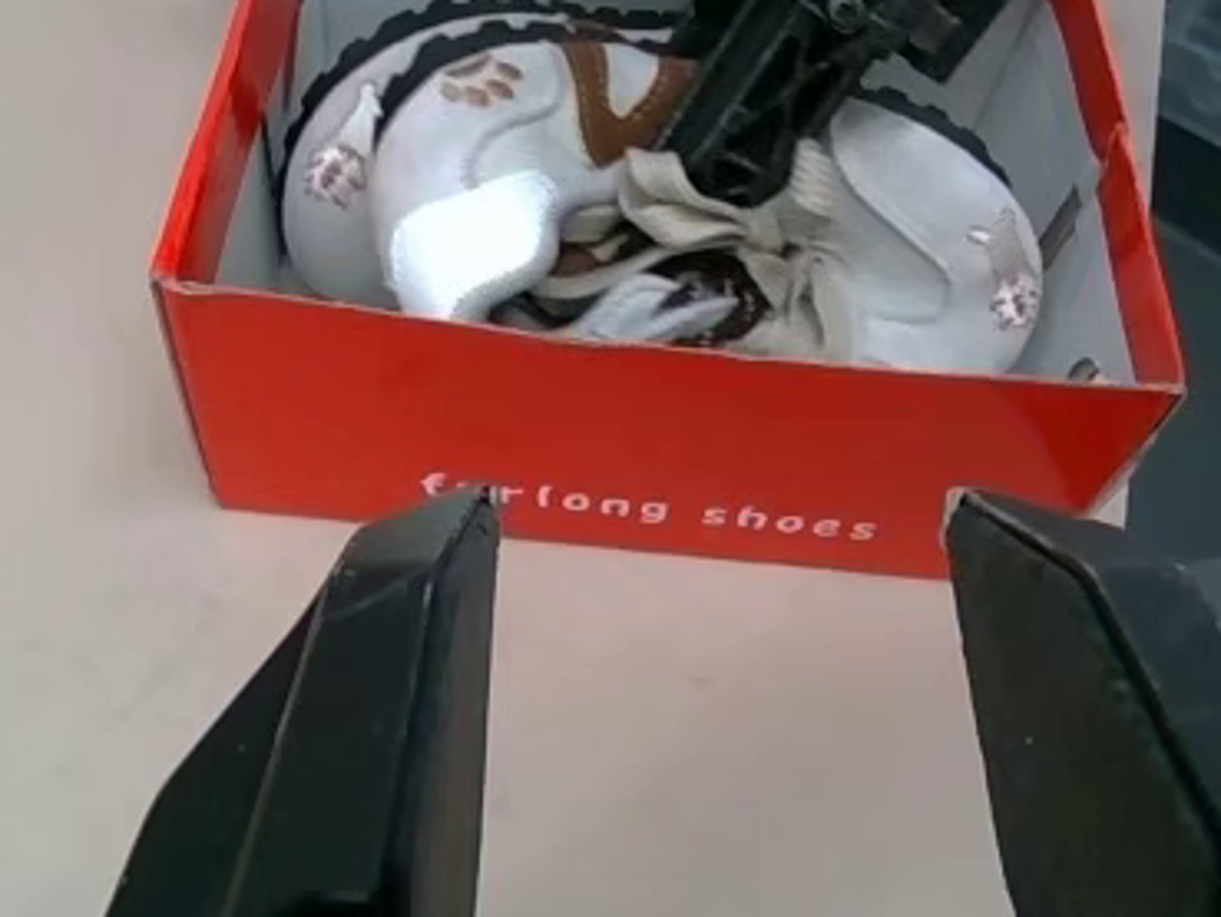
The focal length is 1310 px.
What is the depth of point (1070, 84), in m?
0.312
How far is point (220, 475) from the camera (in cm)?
28.4
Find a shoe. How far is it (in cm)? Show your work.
Pixel: (895, 253)
Edges: (376, 162), (1033, 237)
Apparent span = sqrt((1033 - 376)^2 + (237 - 162)^2) = 661 px
Physical span: about 14.6 cm
Depth = focal length * physical span / apparent span = 1310 * 14.6 / 661 = 28.9 cm
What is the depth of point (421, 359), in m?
0.248
